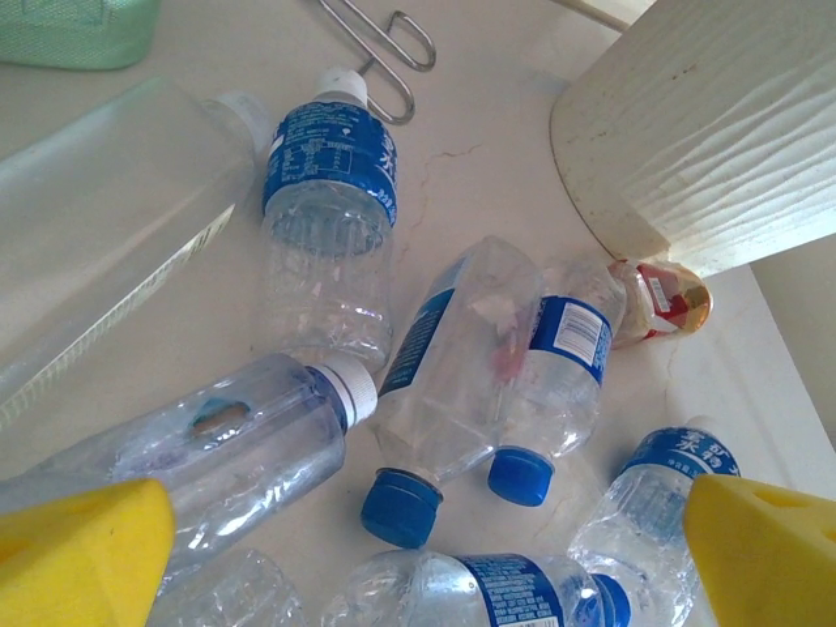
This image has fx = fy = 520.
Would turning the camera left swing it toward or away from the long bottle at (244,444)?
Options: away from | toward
toward
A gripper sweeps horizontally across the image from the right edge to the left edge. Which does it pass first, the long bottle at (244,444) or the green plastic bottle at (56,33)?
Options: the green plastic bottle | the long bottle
the long bottle
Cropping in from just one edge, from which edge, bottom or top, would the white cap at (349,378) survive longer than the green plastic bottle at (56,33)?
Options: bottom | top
top
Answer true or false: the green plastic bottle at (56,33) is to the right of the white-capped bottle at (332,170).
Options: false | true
false
